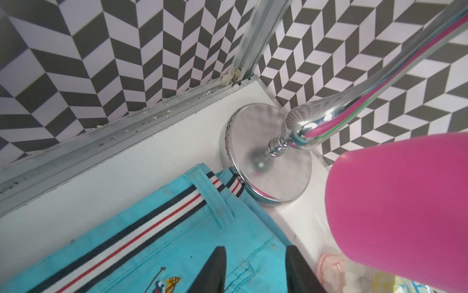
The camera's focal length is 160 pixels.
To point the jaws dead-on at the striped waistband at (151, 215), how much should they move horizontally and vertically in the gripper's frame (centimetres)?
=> 9.3 centimeters to the left; 4.1 centimeters down
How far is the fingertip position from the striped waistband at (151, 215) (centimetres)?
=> 11.8 centimeters
